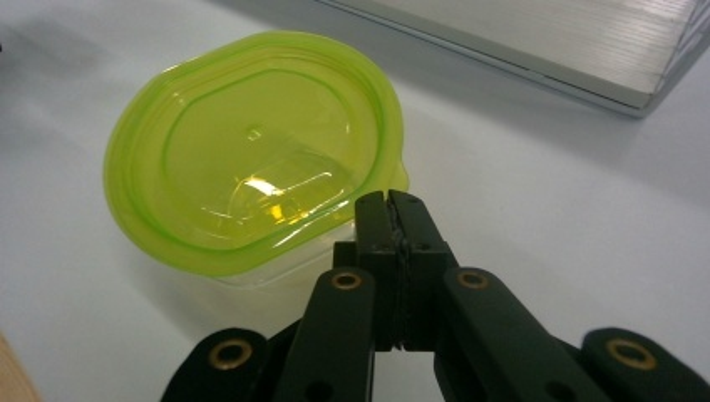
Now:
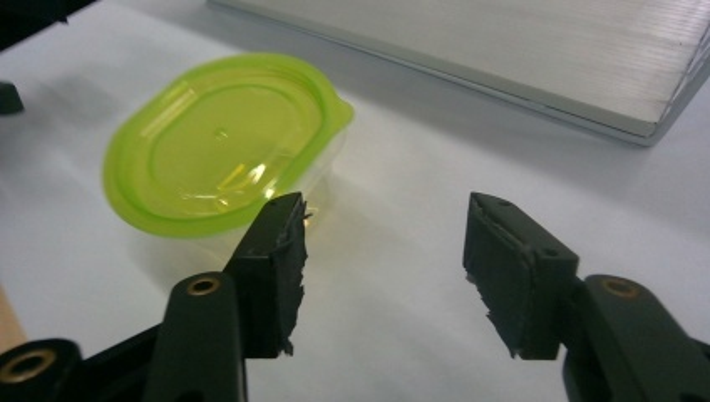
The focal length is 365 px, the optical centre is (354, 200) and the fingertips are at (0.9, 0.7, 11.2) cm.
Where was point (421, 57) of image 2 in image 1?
[419, 22]
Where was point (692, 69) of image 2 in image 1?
[683, 44]
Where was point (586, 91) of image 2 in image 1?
[585, 61]
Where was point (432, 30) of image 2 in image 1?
out of view
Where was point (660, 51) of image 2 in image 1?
[653, 26]
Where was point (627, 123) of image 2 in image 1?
[623, 94]
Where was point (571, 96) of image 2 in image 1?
[571, 66]
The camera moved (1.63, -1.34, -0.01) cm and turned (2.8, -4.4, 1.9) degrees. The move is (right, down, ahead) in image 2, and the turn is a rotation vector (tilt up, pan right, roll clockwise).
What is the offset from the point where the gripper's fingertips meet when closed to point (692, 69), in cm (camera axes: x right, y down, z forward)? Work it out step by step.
Same point in image 1: (683, 44)
Lens distortion: small
With the camera's turn undone = (683, 44) rotated by (-2.8, 4.4, -1.9) degrees = (724, 42)
Shift in x = 724 − 692 = 32 px
Pixels from centre = 724 − 354 = 370 px
Depth = (focal length × move right − pixels from centre × move ahead) ÷ shift = (365 × 1.63 − 370 × (-0.01)) ÷ 32 = (594.95 − (-3.7)) ÷ 32 = 598.65 ÷ 32 = 18.7 cm
Right of the camera = (x − centre x) × depth ÷ focal length = (692 − 354) × 18.7 ÷ 365 = 17.3 cm
Down from the camera = (y − centre y) × depth ÷ focal length = (69 − 200) × 18.7 ÷ 365 = -6.7 cm
Offset = (right, down, depth) − fingertips = (17.3, -6.7, 18.7) − (0.9, 0.7, 11.2) = (16.4, -7.4, 7.5) cm
Between the fingers? no
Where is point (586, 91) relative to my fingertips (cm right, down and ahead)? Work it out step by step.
Same point in image 1: (585, 61)
Lens distortion: small
With the camera's turn undone = (585, 61) rotated by (-2.8, 4.4, -1.9) degrees = (617, 66)
Shift in x = 617 − 586 = 31 px
Pixels from centre = 617 − 354 = 263 px
Depth = (focal length × move right − pixels from centre × move ahead) ÷ shift = (365 × 1.63 − 263 × (-0.01)) ÷ 31 = (594.95 − (-2.63)) ÷ 31 = 597.58 ÷ 31 = 19.3 cm
Right of the camera = (x − centre x) × depth ÷ focal length = (586 − 354) × 19.3 ÷ 365 = 12.3 cm
Down from the camera = (y − centre y) × depth ÷ focal length = (91 − 200) × 19.3 ÷ 365 = -5.8 cm
Offset = (right, down, depth) − fingertips = (12.3, -5.8, 19.3) − (0.9, 0.7, 11.2) = (11.4, -6.5, 8.1) cm
Between the fingers? no
